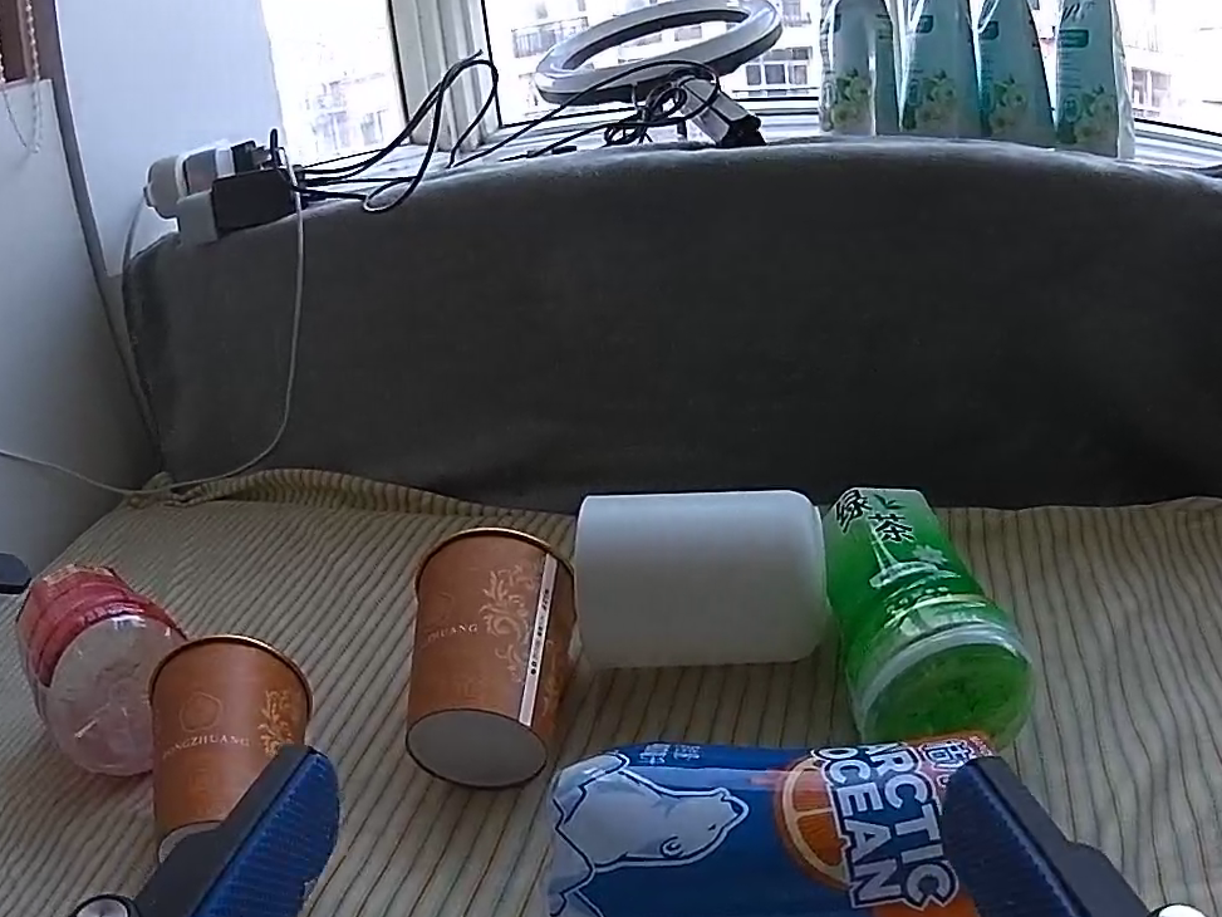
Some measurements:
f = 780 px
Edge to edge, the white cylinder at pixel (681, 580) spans 9.5 cm.
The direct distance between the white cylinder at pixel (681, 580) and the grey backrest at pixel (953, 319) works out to 23.6 cm.
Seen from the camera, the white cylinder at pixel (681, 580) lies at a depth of 29.4 cm.
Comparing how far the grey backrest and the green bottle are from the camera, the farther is the grey backrest.
